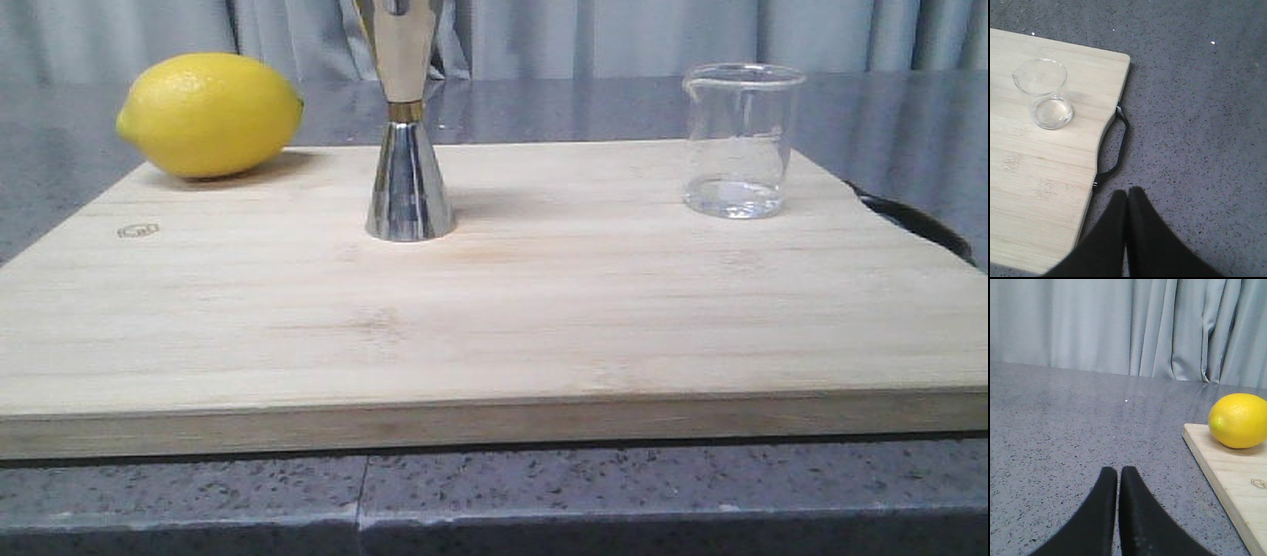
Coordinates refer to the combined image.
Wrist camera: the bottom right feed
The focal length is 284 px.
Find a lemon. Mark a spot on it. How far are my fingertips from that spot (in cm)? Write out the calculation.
Where the fingertips would meet: pixel (1118, 486), depth ≈ 11.6 cm
Lemon: pixel (1241, 420), depth ≈ 30.9 cm
Ahead = object depth - fingertip depth = 30.9 - 11.6 = 19.3 cm
Right of the fingertips ≈ 13.2 cm
Down from the fingertips ≈ -1.7 cm
Distance = √(ahead² + right² + down²) = √(19.3² + 13.2² + (-1.7)²) = 23.4 cm
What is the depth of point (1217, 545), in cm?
22.1
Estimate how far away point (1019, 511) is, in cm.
23.3
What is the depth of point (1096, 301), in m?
0.65
